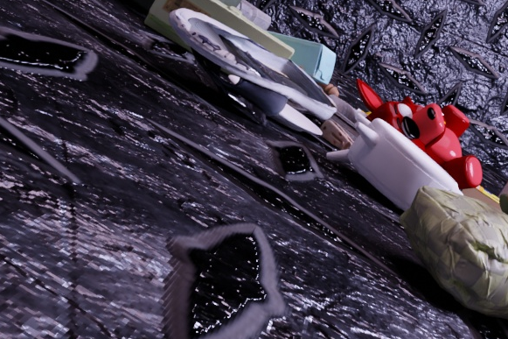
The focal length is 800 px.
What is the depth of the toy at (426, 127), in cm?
119.8
